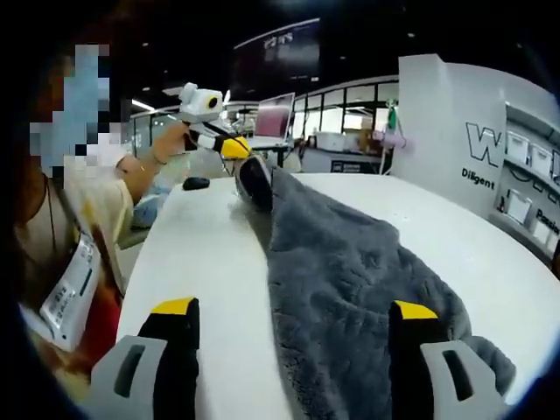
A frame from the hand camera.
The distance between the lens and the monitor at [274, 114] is 81.6 centimeters.
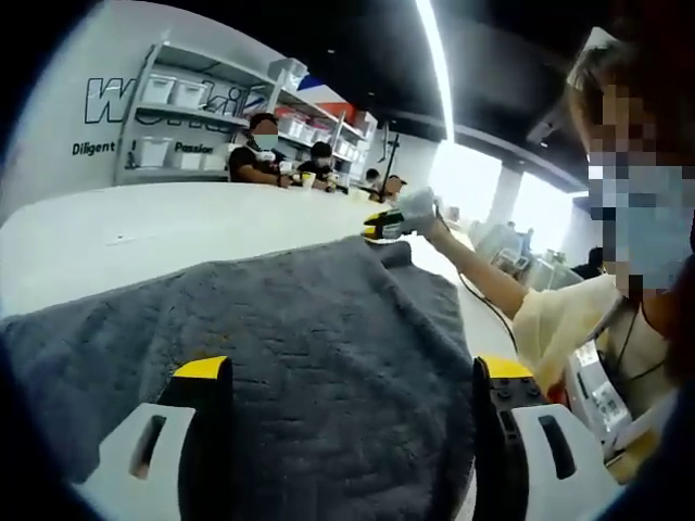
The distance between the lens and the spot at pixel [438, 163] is 537.5 centimeters.
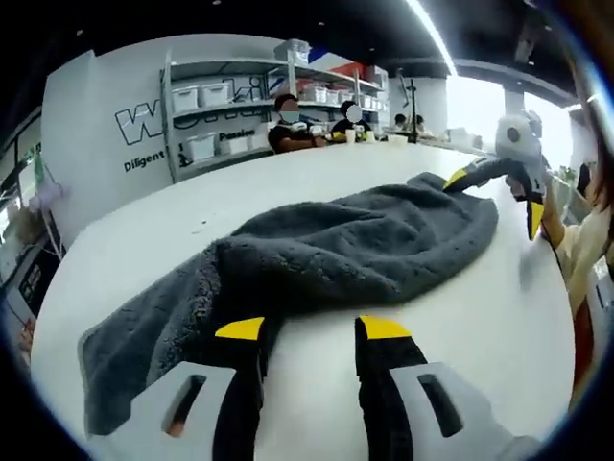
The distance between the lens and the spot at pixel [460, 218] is 27.3 centimeters.
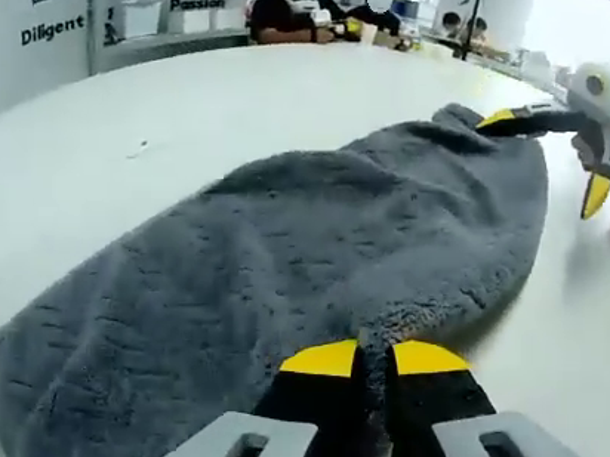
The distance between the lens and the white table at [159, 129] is 39.5 centimeters.
